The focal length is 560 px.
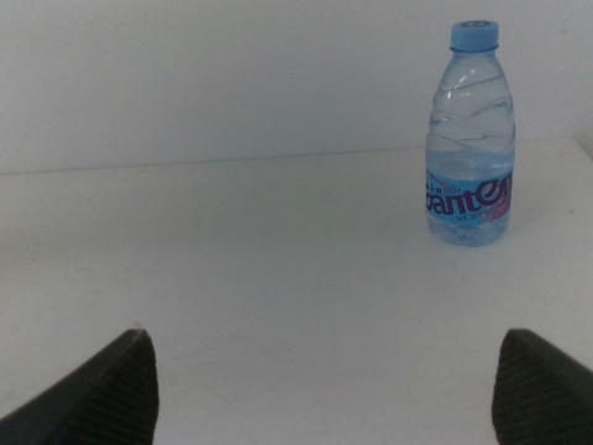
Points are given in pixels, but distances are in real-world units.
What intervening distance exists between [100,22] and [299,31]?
0.208 meters

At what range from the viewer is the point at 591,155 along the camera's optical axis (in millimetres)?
616

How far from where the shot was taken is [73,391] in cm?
8.9

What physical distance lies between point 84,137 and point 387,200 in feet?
1.210

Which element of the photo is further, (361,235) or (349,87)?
(349,87)

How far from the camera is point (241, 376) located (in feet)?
1.154

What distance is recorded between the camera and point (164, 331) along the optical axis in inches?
15.52

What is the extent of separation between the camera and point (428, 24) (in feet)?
1.826

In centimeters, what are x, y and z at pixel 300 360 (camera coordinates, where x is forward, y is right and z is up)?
(35.8, 0.3, -8.8)

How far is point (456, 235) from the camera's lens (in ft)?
1.444

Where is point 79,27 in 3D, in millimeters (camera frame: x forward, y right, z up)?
(590, -228, 204)

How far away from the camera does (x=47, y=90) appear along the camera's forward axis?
63.2 centimetres

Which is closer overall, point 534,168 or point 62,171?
point 534,168

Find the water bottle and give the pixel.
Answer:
(472,136)

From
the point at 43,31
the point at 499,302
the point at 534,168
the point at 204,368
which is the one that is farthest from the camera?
the point at 43,31

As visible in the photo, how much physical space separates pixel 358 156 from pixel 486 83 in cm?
24.1

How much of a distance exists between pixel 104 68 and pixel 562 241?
487 millimetres

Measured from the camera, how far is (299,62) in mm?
589
